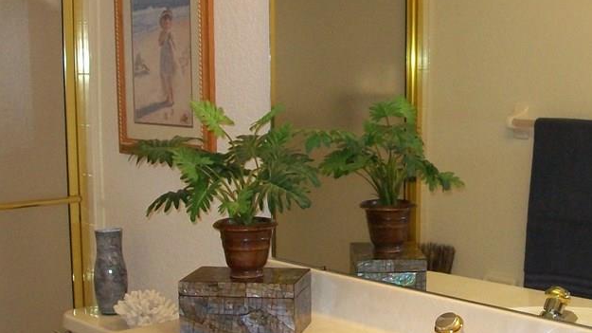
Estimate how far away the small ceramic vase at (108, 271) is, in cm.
285.7
